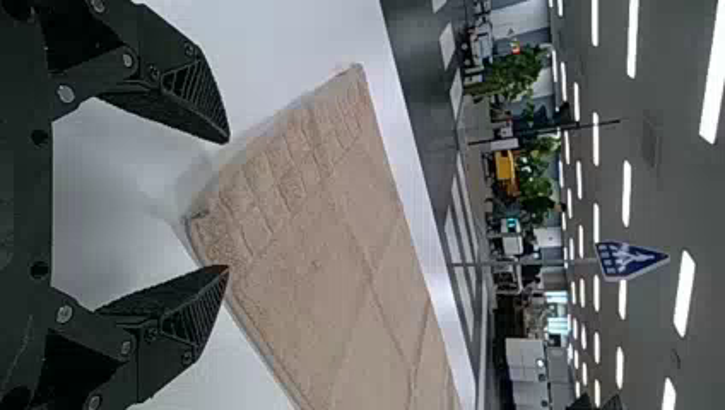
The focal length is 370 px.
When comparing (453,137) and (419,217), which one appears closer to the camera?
(419,217)

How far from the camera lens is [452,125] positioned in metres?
6.352

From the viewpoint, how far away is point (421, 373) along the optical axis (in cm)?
58.6

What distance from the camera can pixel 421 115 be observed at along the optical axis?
4.496m

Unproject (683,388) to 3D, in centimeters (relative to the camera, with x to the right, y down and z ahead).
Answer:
(412.5, 239.0, 473.3)

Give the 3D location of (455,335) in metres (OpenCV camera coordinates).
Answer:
(0.211, 0.301, 0.839)

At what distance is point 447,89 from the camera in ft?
20.620

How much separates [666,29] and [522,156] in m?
7.149

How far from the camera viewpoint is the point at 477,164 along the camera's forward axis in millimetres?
8598

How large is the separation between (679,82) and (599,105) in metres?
3.656

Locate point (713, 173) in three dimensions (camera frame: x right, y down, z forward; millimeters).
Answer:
(3384, -290, 3536)

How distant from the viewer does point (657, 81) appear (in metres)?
4.604

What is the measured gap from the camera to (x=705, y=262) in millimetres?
3865

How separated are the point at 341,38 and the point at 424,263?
1.322 ft

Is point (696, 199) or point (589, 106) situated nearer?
point (696, 199)

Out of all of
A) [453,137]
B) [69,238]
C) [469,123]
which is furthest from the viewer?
[469,123]

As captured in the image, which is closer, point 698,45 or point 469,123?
point 698,45

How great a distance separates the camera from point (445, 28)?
22.335 ft

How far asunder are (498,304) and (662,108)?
569.8cm

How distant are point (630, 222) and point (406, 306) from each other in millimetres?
7280

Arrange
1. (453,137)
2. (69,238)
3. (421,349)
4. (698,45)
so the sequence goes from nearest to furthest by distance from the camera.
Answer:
1. (69,238)
2. (421,349)
3. (698,45)
4. (453,137)

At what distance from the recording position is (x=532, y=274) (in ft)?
30.048

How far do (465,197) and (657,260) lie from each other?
3.891 meters
